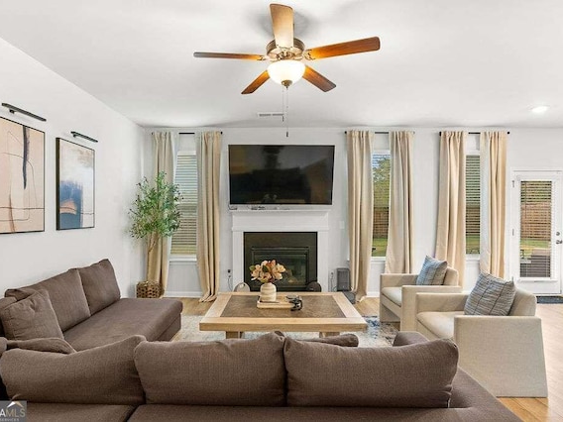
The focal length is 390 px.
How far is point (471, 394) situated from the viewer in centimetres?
159

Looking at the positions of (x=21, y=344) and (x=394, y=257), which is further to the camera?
(x=394, y=257)

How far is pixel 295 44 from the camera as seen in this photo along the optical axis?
2885 millimetres

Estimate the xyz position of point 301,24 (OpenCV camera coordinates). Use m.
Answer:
(0.14, -1.33, 2.77)

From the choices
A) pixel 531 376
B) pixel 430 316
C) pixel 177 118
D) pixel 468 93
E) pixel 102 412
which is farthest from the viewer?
pixel 177 118

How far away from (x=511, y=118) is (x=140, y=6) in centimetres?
524

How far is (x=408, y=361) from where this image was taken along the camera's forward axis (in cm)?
148

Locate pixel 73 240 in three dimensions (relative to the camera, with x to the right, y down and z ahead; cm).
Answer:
(-219, 31, 410)

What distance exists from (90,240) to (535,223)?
21.7 feet

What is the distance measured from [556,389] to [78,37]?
460 centimetres

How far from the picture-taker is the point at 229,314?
348 cm

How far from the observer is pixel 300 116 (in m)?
5.50

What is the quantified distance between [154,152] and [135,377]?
5.09 m

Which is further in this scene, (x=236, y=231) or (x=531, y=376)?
(x=236, y=231)

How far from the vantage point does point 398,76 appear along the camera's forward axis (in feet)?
12.6

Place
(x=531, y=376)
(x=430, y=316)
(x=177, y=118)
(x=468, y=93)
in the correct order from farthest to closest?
(x=177, y=118)
(x=468, y=93)
(x=430, y=316)
(x=531, y=376)

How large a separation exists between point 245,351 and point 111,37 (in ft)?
8.60

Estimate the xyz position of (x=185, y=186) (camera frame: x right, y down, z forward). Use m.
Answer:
(-1.55, -0.39, 6.29)

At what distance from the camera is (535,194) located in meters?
6.34

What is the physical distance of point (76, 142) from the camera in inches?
163

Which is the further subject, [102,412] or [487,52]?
[487,52]

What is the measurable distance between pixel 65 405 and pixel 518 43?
12.3 feet

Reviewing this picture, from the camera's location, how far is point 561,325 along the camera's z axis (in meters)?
4.75
